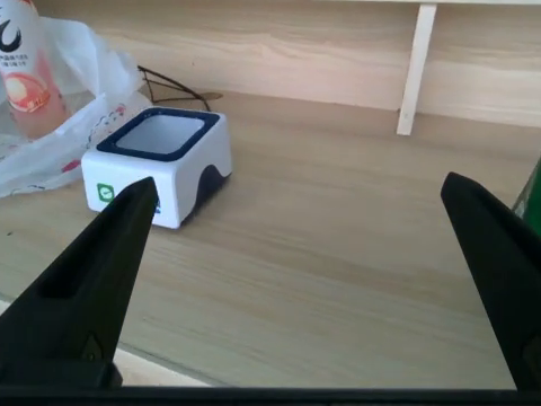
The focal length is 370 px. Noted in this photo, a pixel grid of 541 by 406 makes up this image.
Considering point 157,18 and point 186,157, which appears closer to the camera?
point 186,157

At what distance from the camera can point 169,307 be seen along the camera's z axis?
0.252m

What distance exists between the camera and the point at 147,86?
2.314ft

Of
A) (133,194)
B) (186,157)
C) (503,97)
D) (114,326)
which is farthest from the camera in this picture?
(503,97)

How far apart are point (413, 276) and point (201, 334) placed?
0.512 feet

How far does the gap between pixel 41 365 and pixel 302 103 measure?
0.576 meters

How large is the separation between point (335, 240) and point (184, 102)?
1.445 feet

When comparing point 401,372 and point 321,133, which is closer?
point 401,372

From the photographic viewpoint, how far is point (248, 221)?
33.2cm

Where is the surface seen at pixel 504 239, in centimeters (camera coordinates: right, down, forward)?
(5.7, 0.9, 8.9)

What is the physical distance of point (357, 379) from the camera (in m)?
0.204

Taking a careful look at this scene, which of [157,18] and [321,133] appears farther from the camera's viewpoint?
[157,18]

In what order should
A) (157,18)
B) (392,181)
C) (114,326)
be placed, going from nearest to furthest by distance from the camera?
(114,326) < (392,181) < (157,18)

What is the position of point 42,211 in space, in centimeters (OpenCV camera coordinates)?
(-21.9, 0.8, 35.3)

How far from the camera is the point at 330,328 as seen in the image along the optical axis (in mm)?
233

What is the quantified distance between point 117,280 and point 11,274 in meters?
0.257

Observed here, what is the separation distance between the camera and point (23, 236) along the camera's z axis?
322 mm

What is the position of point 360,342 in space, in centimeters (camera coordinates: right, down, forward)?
(5.5, 8.5, 22.4)

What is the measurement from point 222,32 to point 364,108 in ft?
0.906

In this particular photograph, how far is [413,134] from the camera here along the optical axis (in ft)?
1.580

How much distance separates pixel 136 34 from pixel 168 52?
7.2 cm

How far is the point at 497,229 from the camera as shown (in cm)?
9.2

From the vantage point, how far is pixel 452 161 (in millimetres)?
417
